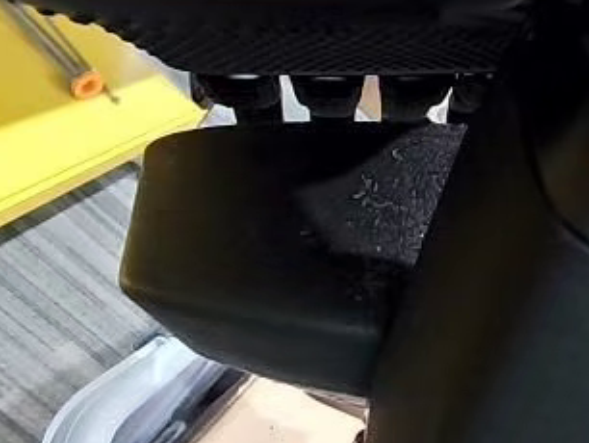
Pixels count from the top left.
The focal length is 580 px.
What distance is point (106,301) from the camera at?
Estimated at 896 mm.
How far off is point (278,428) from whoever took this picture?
It's about 452 mm away.
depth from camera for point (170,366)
Maybe 332 mm.
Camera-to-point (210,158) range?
Depth: 102 mm.
